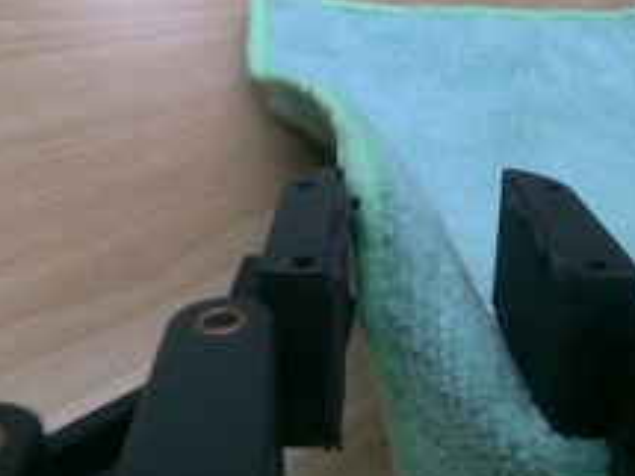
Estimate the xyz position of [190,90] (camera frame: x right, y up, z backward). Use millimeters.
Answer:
(-39, 47, -207)

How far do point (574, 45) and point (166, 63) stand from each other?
0.147 meters

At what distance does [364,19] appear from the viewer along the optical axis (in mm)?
227

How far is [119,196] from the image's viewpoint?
0.181 m

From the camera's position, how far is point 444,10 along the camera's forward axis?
0.765 ft

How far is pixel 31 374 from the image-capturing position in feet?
0.496

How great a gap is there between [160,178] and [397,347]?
4.25 inches

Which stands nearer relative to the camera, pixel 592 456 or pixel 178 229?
pixel 592 456

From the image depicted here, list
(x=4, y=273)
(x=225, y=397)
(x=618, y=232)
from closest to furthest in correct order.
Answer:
1. (x=225, y=397)
2. (x=4, y=273)
3. (x=618, y=232)

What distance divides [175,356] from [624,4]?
0.267 m

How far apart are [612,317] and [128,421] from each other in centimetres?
6.0

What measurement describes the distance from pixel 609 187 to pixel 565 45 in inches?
2.56

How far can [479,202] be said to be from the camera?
18.7 centimetres

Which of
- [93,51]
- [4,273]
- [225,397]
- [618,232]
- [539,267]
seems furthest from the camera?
[93,51]

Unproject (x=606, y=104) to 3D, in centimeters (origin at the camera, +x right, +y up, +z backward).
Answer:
(10.3, 4.7, -21.8)

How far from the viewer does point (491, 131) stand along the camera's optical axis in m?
0.206

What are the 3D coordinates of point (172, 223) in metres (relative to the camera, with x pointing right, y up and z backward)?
(-0.038, 0.004, -0.177)

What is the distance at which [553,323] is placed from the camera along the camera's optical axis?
8.3 cm

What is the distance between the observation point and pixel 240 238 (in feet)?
0.581

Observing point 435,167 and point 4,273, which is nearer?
point 4,273

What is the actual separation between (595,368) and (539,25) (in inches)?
7.49

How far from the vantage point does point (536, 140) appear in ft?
0.676

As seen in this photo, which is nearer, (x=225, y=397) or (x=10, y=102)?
(x=225, y=397)
